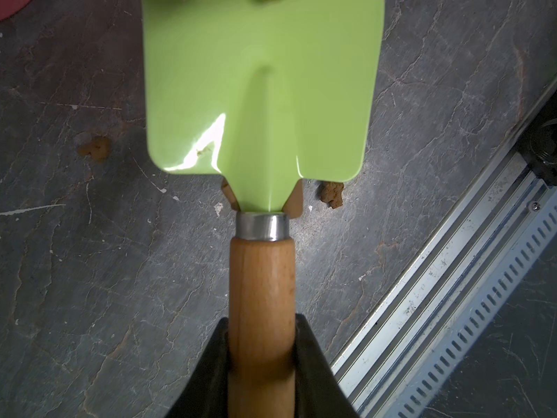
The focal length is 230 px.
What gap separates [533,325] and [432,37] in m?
0.345

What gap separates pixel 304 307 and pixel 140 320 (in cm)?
15.6

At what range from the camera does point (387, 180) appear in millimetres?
252

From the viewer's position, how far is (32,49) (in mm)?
166

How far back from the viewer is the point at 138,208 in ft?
0.647

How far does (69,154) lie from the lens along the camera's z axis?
180 millimetres

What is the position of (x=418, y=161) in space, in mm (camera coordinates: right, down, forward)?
(147, -48, 259)

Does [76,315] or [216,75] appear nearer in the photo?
[216,75]

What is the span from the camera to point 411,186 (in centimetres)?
26.0

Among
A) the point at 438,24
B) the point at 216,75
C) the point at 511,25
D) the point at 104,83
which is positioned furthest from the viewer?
the point at 511,25

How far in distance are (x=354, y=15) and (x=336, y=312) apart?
243 millimetres

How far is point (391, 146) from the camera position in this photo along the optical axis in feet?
0.818

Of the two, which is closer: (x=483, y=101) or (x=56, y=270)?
(x=56, y=270)

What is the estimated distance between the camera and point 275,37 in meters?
0.066

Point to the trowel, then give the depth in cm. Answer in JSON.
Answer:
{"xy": [261, 91], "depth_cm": 6.8}

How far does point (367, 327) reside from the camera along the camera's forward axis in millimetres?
266

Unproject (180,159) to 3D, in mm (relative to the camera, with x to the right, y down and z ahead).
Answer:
(-30, -14, 67)

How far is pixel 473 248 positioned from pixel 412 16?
0.244 meters
